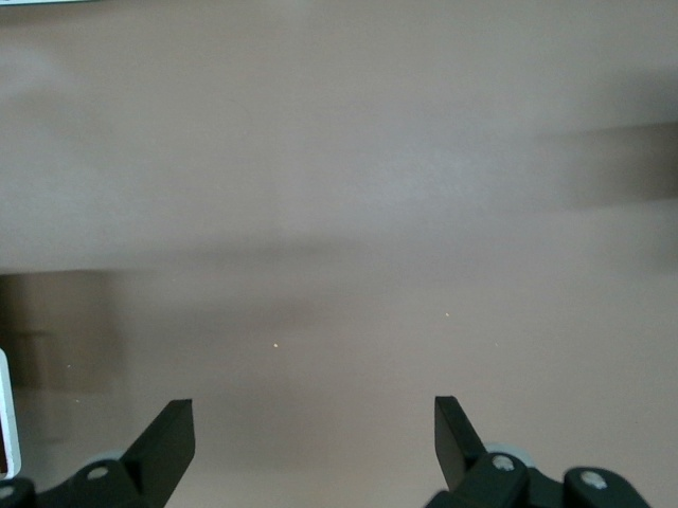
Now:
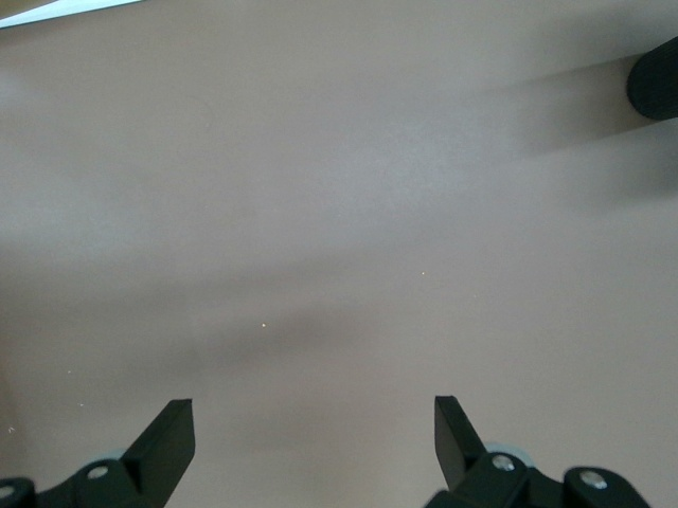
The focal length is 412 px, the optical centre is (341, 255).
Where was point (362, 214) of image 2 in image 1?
[393, 246]
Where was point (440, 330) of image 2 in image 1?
[456, 374]
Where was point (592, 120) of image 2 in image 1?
[644, 180]
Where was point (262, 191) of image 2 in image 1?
[292, 208]
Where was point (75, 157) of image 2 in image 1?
[103, 147]
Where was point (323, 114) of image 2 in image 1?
[367, 138]
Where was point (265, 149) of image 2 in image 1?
[301, 166]
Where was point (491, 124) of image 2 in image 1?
[539, 171]
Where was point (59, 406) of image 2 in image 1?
[54, 400]
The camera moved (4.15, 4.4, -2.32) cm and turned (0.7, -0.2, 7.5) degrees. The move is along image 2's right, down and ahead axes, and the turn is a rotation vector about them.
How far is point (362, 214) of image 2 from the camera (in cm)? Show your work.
Match in image 1: (393, 246)
Lens distortion: small
Corrected for the turn = (393, 246) rotated by (-0.7, 0.2, -7.5) degrees = (393, 244)
Shift in x = 393 − 362 = 31 px
Pixels from centre = 393 − 341 = 52 px
Depth = (focal length × move right − pixels from centre × move ahead) / shift = (412 × 4.15 − 52 × (-2.32)) / 31 = (1709.8 − (-120.64)) / 31 = 1830.44 / 31 = 59.0 cm
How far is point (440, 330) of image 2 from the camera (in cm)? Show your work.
Match in image 1: (456, 374)
Lens distortion: small
Corrected for the turn = (456, 374) rotated by (-0.7, 0.2, -7.5) degrees = (473, 363)
Shift in x = 473 − 440 = 33 px
Pixels from centre = 473 − 341 = 132 px
Depth = (focal length × move right − pixels from centre × move ahead) / shift = (412 × 4.15 − 132 × (-2.32)) / 33 = (1709.8 − (-306.24)) / 33 = 2016.04 / 33 = 61.1 cm
